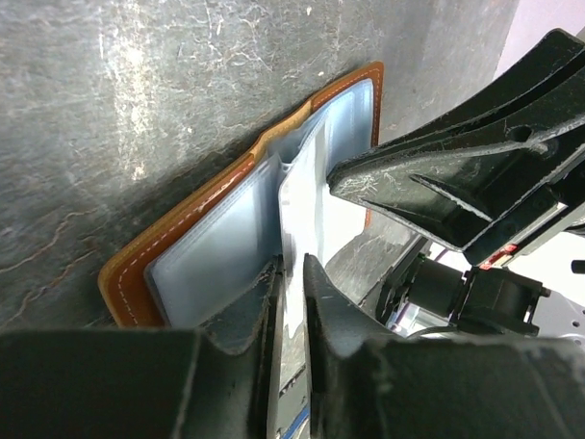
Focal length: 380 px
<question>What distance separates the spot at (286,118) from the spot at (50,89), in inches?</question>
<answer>About 3.1 inches.</answer>
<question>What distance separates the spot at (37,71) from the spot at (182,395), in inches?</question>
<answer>About 2.6 inches.</answer>
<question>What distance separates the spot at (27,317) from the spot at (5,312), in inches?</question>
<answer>About 0.2 inches.</answer>
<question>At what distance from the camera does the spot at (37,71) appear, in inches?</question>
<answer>About 2.7 inches.</answer>
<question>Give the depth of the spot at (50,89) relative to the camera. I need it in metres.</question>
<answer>About 0.071 metres.</answer>
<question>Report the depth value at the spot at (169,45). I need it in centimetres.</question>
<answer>About 8.9 centimetres.</answer>
